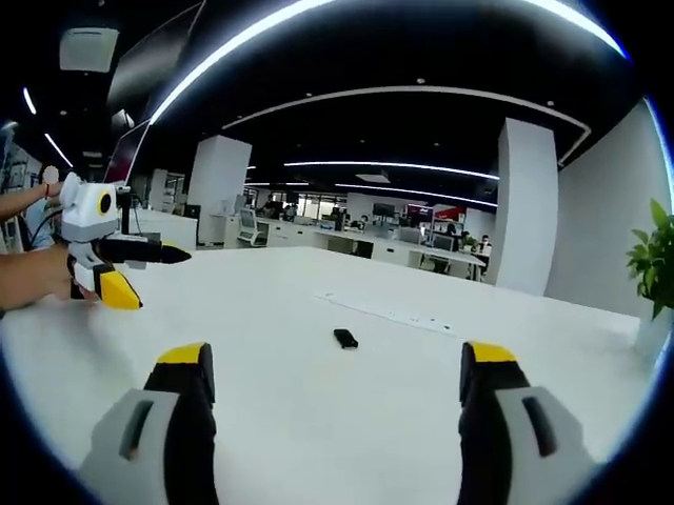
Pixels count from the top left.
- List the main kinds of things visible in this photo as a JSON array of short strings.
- ["gripper fingers", "white table", "small black object", "handheld device", "human arm", "plant", "pillars", "desks", "office chairs", "ceiling lights"]
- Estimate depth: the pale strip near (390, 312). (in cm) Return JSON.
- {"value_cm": 36.8}
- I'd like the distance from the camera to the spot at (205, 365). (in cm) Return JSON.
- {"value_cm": 8.0}
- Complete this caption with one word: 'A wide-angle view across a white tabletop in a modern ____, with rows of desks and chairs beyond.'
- office
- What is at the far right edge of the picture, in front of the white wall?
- A green leafy plant
